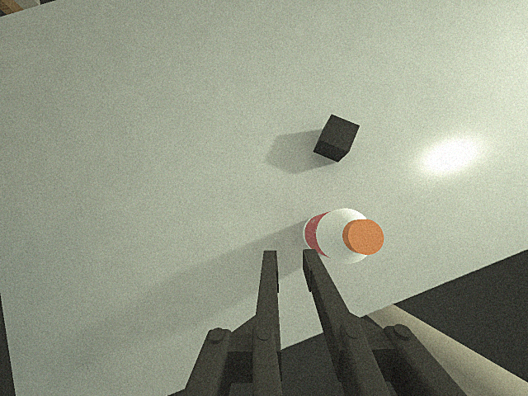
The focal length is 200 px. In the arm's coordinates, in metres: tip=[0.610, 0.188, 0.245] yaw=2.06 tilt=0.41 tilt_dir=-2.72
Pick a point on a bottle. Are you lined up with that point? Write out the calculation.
Bottle: at (343, 235)
Going straight down, the gripper lands at: (275, 241)
Offset right in the image ≈ 0.055 m
Offset up in the image ≈ 0.010 m
Image right, in the arm's axes = (cos(yaw), sin(yaw)) = (cos(2.06), sin(2.06)) = (-0.470, 0.883)
Image up, in the arm's axes = (-sin(yaw), cos(yaw)) = (-0.883, -0.470)
Move = offset right * image right + offset up * image up = 0.055 * (-0.470, 0.883) + 0.010 * (-0.883, -0.470) = (-0.035, 0.044) m
Goal = tip + move = (0.610, 0.188) + (-0.035, 0.044) = (0.575, 0.232) m
Distance to move = sqrt((-0.035)^2 + 0.044^2) = 0.056 m
Lined up (within 0.02 m)? 0.056 >= 0.02, so no
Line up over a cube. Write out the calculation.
Cube: at (336, 138)
Going straight down, the gripper lands at: (275, 241)
Offset right in the image ≈ 0.090 m
Offset up in the image ≈ 0.141 m
Image right, in the arm's axes = (cos(yaw), sin(yaw)) = (cos(2.06), sin(2.06)) = (-0.470, 0.883)
Image up, in the arm's axes = (-sin(yaw), cos(yaw)) = (-0.883, -0.470)
Move = offset right * image right + offset up * image up = 0.090 * (-0.470, 0.883) + 0.141 * (-0.883, -0.470) = (-0.167, 0.013) m
Goal = tip + move = (0.610, 0.188) + (-0.167, 0.013) = (0.443, 0.201) m
Distance to move = sqrt((-0.167)^2 + 0.013^2) = 0.168 m
Lined up to begin with (within 0.02 m)? 0.168 >= 0.02, so no
